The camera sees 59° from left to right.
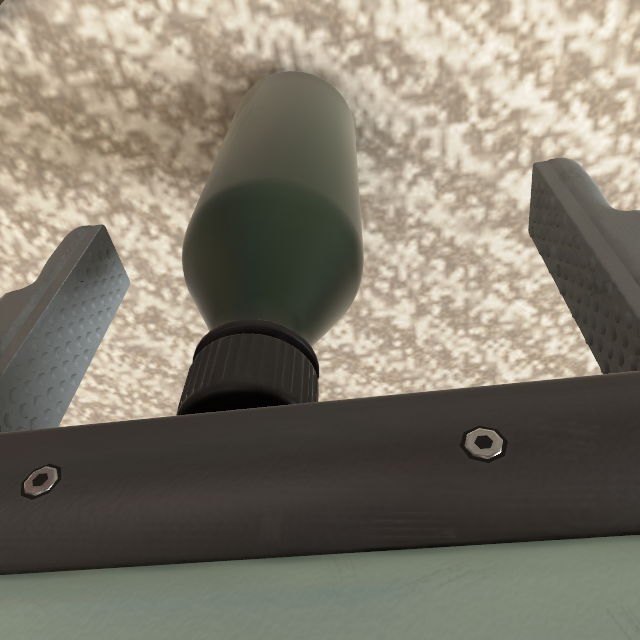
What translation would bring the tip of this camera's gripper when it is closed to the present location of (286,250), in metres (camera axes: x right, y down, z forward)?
(-0.005, 0.012, -0.046)

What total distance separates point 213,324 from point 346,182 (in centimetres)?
4.9

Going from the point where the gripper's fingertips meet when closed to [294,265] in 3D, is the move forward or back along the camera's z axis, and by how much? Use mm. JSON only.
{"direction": "back", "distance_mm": 47}

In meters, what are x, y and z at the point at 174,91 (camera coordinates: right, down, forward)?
(-0.047, -0.073, 0.181)

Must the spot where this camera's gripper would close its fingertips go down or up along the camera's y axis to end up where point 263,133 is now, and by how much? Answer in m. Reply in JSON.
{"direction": "up", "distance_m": 0.019}

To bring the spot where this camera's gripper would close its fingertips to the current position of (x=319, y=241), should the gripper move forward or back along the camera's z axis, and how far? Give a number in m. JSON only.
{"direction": "back", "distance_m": 0.042}

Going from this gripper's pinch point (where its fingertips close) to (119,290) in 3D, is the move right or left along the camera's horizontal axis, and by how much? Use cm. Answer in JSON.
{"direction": "left", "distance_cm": 5.3}

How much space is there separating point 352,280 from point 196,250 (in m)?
0.03

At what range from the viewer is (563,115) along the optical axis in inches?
7.20

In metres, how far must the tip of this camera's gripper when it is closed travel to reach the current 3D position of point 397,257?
0.07

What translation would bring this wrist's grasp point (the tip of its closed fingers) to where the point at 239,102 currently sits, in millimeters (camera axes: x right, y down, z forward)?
(-25, -46, 32)

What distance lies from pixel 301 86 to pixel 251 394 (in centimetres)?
11.2

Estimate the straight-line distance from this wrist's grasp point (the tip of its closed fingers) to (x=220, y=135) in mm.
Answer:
63

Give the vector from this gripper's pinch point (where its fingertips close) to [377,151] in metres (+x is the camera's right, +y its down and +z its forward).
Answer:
(0.021, -0.033, 0.041)

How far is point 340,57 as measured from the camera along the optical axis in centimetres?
17.4

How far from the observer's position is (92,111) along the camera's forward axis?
7.31 inches

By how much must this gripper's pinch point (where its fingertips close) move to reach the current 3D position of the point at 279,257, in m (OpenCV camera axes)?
(-0.006, 0.013, -0.047)

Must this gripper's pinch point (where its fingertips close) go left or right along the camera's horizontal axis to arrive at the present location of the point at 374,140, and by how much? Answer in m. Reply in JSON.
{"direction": "right", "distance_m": 0.020}

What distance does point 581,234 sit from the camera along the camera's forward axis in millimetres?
110

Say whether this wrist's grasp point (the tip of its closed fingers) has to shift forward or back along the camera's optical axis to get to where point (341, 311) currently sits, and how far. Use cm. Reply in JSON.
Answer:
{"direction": "back", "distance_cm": 3.3}
